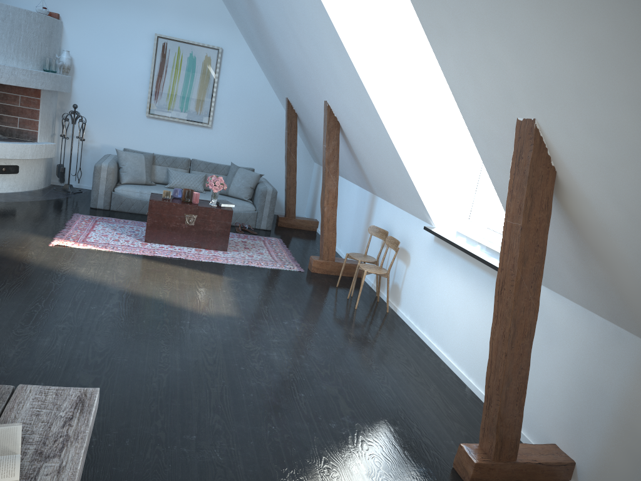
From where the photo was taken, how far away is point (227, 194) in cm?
798

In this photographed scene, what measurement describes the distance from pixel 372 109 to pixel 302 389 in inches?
91.0

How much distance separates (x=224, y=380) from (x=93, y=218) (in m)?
4.07

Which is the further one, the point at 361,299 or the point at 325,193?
the point at 325,193

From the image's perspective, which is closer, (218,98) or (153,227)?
(153,227)

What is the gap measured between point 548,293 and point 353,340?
1.67 meters

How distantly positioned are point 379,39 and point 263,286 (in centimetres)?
252

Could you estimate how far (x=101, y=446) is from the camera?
2.66 meters

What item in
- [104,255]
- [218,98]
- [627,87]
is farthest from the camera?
[218,98]

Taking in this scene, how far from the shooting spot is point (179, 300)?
15.3ft

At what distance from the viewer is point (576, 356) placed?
122 inches

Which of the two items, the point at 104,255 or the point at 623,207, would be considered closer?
the point at 623,207

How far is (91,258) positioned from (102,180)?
7.19 ft

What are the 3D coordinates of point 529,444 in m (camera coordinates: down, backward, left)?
(1.14, -3.11, -1.17)

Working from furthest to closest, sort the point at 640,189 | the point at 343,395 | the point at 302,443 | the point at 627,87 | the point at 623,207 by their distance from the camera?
the point at 343,395 > the point at 302,443 > the point at 623,207 > the point at 640,189 > the point at 627,87

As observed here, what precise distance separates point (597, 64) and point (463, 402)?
2566 mm

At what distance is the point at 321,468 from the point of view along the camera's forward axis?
2800 millimetres

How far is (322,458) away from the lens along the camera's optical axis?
2.88 metres

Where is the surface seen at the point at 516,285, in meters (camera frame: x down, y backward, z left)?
(0.22, -2.63, -0.93)

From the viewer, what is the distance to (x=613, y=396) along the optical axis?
9.25 ft

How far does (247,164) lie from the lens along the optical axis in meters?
8.86

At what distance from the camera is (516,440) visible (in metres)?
2.88

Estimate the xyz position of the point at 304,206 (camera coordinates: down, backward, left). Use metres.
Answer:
(-0.57, -9.28, 0.27)
